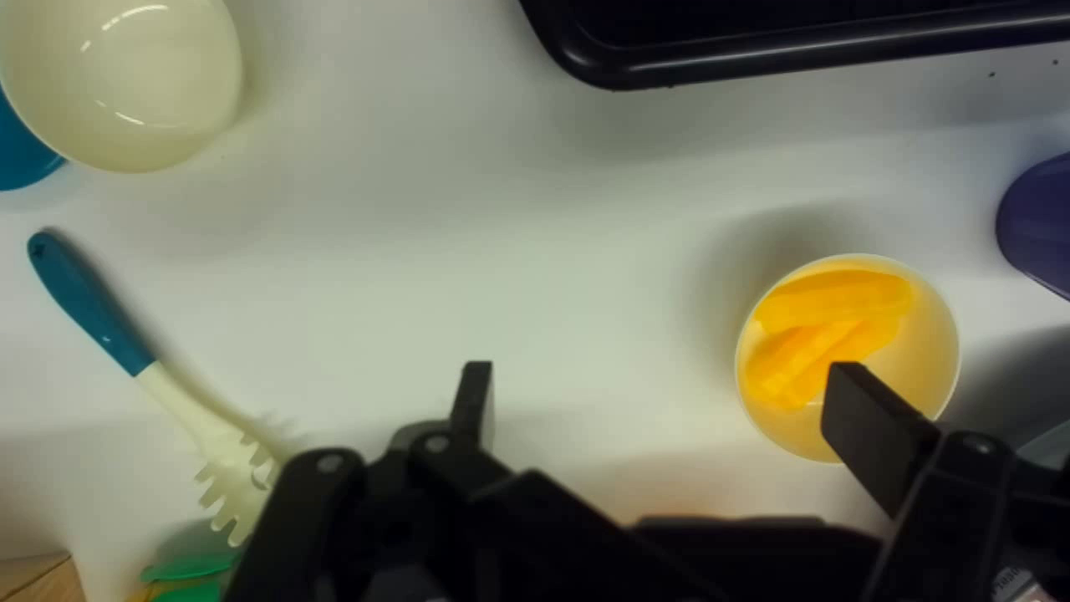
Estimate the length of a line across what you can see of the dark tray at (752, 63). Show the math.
True size ≈ 16.8 cm
Opposite edges: (542, 45), (1026, 45)
Size in the image = 1026 − 542 = 484 px
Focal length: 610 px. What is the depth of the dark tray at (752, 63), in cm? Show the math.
Distance from the camera = focal length × true size / size in the image = 610 × 16.8 / 484 = 21.2 cm
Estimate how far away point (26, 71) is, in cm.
21.8
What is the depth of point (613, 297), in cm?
26.2
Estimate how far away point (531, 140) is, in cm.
24.9
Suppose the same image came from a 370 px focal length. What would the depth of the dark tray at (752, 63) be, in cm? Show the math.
Distance from the camera = focal length × true size / size in the image = 370 × 16.8 / 484 = 12.8 cm
